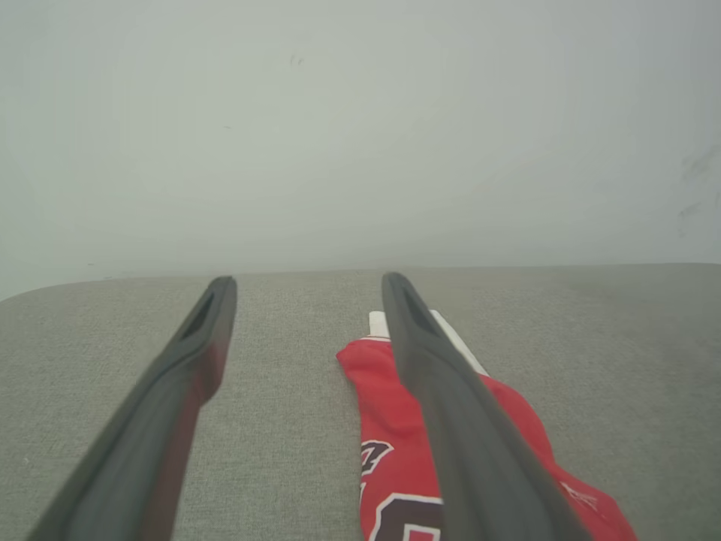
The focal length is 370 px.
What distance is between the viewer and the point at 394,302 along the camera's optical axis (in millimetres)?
93

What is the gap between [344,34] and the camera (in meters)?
0.507

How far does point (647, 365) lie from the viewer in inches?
13.76

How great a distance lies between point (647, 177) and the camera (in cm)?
70.0

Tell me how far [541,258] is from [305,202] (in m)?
0.473

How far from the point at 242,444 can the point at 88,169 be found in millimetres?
529

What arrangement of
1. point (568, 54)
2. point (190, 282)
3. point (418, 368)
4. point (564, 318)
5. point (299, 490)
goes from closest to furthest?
point (418, 368) < point (299, 490) < point (564, 318) < point (190, 282) < point (568, 54)

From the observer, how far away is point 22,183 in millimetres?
527

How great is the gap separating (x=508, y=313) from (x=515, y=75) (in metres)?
0.389

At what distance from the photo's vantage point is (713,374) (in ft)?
1.132

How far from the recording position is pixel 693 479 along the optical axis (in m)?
0.255

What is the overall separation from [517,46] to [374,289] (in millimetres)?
431

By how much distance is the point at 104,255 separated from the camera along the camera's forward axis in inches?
23.92

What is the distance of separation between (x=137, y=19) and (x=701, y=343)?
0.765 metres

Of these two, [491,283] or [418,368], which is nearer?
[418,368]

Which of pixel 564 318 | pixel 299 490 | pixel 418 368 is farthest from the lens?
pixel 564 318

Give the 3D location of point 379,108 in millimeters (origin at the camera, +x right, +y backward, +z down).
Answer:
(28, -563, -249)

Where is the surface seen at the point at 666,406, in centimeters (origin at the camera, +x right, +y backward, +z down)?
(24.3, -30.9, 10.9)

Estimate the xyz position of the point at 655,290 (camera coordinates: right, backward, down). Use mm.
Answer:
(367, -485, 25)

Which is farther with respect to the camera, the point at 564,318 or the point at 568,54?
the point at 568,54

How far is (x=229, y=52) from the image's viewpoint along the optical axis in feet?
1.617

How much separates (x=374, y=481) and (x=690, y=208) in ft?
2.824

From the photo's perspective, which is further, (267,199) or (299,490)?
(267,199)
